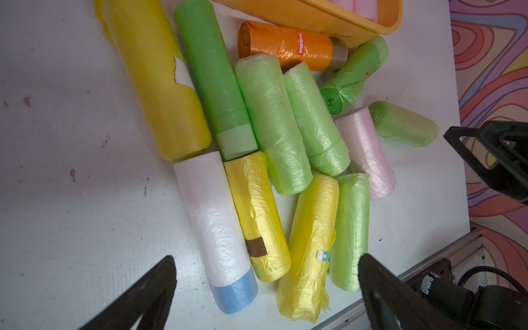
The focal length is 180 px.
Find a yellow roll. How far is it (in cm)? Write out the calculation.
Position in the image: (246, 170)
Endpoints: (243, 157), (276, 278)
Size in pixels = sqrt((276 - 243)**2 + (278 - 157)**2) = 125 px
Actual size ~ 12.8 cm
Depth = focal length * actual size / size in pixels = 180 * 12.8 / 125 = 18.4 cm
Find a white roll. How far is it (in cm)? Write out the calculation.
Position in the image: (200, 173)
Endpoints: (195, 157), (239, 310)
Size in pixels = sqrt((239 - 195)**2 + (310 - 157)**2) = 159 px
Actual size ~ 14.6 cm
Depth = focal length * actual size / size in pixels = 180 * 14.6 / 159 = 16.5 cm
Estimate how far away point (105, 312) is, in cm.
6.2
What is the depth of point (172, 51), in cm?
16.0
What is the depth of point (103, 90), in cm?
17.1
